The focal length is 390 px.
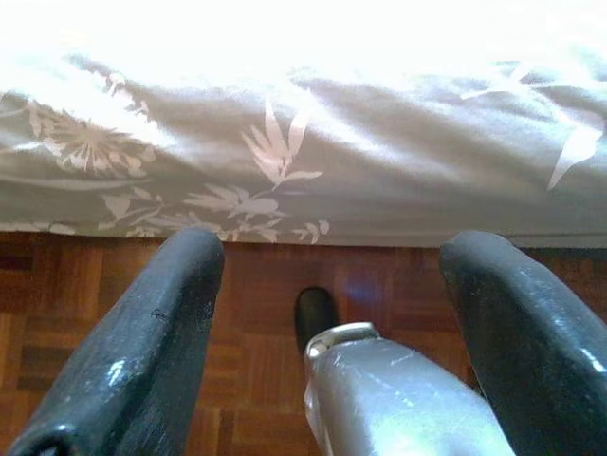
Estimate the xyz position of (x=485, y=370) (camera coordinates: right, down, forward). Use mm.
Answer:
(39, 32, 82)

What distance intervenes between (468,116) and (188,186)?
20.0 centimetres

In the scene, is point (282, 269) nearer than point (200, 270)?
No

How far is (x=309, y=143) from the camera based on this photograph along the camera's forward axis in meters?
0.25

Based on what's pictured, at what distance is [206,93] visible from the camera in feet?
0.78

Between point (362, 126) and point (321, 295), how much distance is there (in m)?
0.44

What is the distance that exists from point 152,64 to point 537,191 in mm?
269

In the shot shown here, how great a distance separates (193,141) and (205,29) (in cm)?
6.8

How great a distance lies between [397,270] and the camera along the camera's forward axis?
2.163ft

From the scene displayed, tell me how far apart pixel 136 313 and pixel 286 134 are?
0.20m

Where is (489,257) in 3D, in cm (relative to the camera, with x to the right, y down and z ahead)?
(4.0, 0.7, 8.1)

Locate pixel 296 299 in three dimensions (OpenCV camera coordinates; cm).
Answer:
(-1.5, 12.7, 66.0)

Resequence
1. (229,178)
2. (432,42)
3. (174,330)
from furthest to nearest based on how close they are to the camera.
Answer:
(229,178) → (432,42) → (174,330)

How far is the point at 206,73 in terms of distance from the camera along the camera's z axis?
235mm

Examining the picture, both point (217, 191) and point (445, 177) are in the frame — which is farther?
point (217, 191)

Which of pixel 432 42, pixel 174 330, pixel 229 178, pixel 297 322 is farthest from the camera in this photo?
pixel 297 322

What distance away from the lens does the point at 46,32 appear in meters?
0.24

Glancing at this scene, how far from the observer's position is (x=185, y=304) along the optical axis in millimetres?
71

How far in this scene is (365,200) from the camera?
0.29 metres

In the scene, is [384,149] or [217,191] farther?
[217,191]

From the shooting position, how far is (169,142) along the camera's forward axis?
253mm

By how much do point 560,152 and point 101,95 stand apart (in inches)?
11.50

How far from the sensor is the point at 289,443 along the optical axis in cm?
64.3
